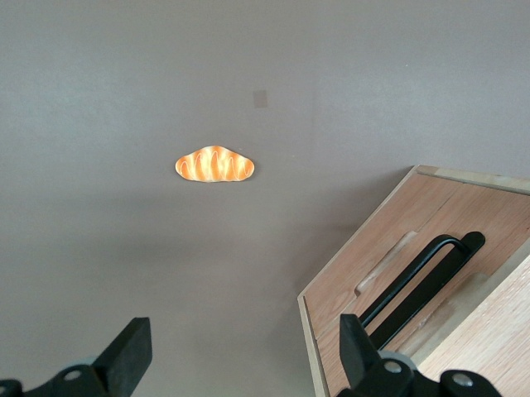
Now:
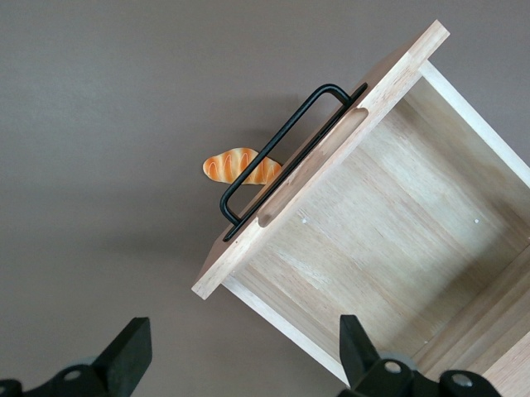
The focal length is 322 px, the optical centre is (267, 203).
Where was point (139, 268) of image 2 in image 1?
[120, 268]
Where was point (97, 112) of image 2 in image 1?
[70, 117]
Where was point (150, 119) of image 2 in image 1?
[122, 122]
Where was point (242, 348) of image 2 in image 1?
[225, 344]
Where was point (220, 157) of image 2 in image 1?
[192, 156]
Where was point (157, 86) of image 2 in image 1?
[127, 89]
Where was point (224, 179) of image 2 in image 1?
[197, 177]
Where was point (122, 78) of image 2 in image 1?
[93, 82]
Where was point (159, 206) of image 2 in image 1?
[136, 206]
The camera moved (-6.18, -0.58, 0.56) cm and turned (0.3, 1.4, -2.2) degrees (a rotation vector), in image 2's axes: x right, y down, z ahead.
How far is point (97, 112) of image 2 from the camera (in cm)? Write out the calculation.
Match in image 1: (70, 117)
Lens distortion: small
With the camera's turn undone = (70, 117) rotated by (-0.3, -1.4, 2.2) degrees = (63, 110)
Disparity in x = 63 - 97 = -34 px
Pixels from centre = 63 - 267 = -204 px
Depth = (focal length * move right - pixels from centre * move ahead) / disparity = (322 * (-6.18) - (-204) * 0.56) / (-34) = (-1989.96 - (-114.24)) / (-34) = -1875.72 / (-34) = 55.2 cm
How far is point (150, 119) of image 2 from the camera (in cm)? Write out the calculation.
Match in image 1: (122, 122)
Lens distortion: small
With the camera's turn undone = (122, 122) rotated by (-0.3, -1.4, 2.2) degrees = (116, 117)
Disparity in x = 116 - 150 = -34 px
Pixels from centre = 116 - 267 = -151 px
Depth = (focal length * move right - pixels from centre * move ahead) / disparity = (322 * (-6.18) - (-151) * 0.56) / (-34) = (-1989.96 - (-84.56)) / (-34) = -1905.4 / (-34) = 56.0 cm
